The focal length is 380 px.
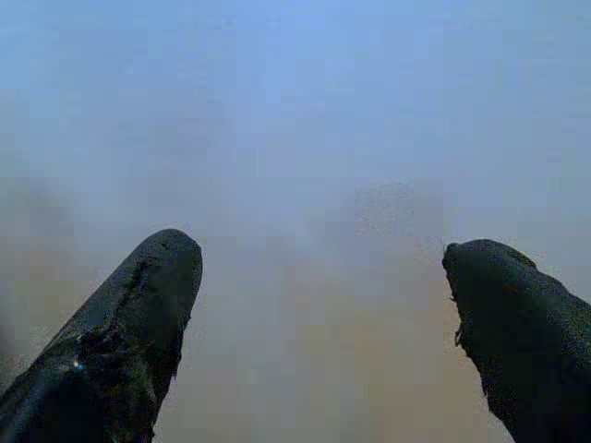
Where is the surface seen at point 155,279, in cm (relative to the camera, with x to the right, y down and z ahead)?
(-2.9, 1.3, 7.6)

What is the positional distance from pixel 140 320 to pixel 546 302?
0.07 meters

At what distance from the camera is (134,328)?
0.214 ft

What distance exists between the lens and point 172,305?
77 mm

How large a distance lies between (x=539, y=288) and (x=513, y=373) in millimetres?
18

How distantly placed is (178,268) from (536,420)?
0.252ft

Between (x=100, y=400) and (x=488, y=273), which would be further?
(x=488, y=273)

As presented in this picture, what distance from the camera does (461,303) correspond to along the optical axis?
0.10 meters

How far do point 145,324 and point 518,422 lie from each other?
0.242ft

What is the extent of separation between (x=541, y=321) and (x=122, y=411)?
0.243ft

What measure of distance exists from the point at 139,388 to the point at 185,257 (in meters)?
0.03

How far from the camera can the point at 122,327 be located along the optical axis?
63 mm

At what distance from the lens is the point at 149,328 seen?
0.07 m

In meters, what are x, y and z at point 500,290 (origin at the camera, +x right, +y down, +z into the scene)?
(0.043, 0.016, 0.079)

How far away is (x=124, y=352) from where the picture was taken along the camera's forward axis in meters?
0.06

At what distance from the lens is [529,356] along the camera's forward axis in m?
0.07

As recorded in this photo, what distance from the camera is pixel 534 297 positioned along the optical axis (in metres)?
0.07

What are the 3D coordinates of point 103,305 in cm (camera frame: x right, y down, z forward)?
(-3.5, 1.6, 6.7)

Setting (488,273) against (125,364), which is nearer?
(125,364)

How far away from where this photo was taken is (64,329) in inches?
2.52
